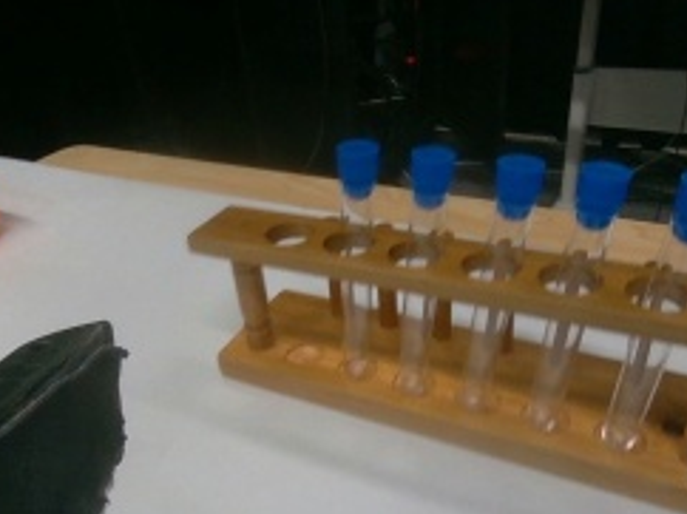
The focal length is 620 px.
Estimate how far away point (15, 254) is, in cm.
47.4
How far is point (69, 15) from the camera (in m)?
1.450
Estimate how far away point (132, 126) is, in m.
1.636
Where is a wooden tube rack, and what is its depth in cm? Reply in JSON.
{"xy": [282, 353], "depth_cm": 31.7}
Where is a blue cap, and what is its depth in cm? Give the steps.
Pixel: (520, 166)
Opposite edges: (520, 154), (520, 220)
Apparent size = 220 - 154 = 66 px
Real size ≈ 2.3 cm
Distance from the camera = focal length × real size / apparent size = 620 × 2.3 / 66 = 21.6 cm
